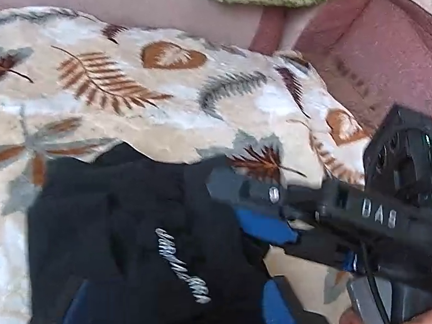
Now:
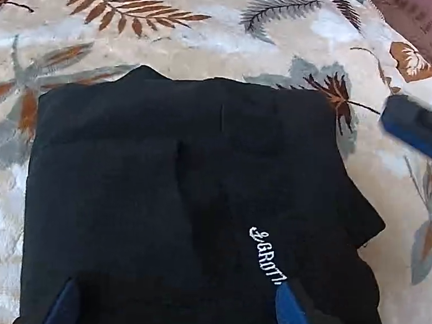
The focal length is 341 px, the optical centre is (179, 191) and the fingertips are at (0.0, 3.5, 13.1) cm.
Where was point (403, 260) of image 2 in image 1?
[316, 286]
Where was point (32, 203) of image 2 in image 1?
[46, 239]
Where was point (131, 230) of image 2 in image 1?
[123, 255]
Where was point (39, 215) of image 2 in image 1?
[51, 247]
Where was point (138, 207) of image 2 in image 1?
[127, 242]
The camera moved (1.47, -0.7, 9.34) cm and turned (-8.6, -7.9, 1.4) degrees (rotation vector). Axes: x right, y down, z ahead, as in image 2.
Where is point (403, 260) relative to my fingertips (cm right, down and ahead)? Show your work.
Match in image 1: (316, 286)
Lens distortion: too large to triangulate
Depth ≈ 22.2 cm
Right of the camera ≈ 17.6 cm
Down from the camera ≈ 5.4 cm
From the fingertips = (right, down, depth) − fingertips = (17.6, 5.4, 22.2) − (0.0, 3.5, 13.1) = (17.6, 1.9, 9.1) cm
Between the fingers? no
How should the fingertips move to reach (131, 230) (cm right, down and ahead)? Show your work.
Match in image 1: (123, 255)
Lens distortion: small
Without the rotation = (123, 255) rotated by (8.6, 7.9, -1.4) degrees = (172, 203)
Disparity in x = 172 − 131 = 41 px
Pixels from centre = 172 − 179 = -7 px
Depth = (focal length × move right − pixels from centre × move ahead) / disparity = (341 × 1.47 − (-7) × 9.34) / 41 = (501.27 − (-65.38)) / 41 = 566.65 / 41 = 13.8 cm
Right of the camera = (x − centre x) × depth / focal length = (131 − 179) × 13.8 / 341 = -1.9 cm
Down from the camera = (y − centre y) × depth / focal length = (230 − 191) × 13.8 / 341 = 1.6 cm
From the fingertips = (right, down, depth) − fingertips = (-1.9, 1.6, 13.8) − (0.0, 3.5, 13.1) = (-1.9, -1.9, 0.7) cm
Between the fingers? maybe
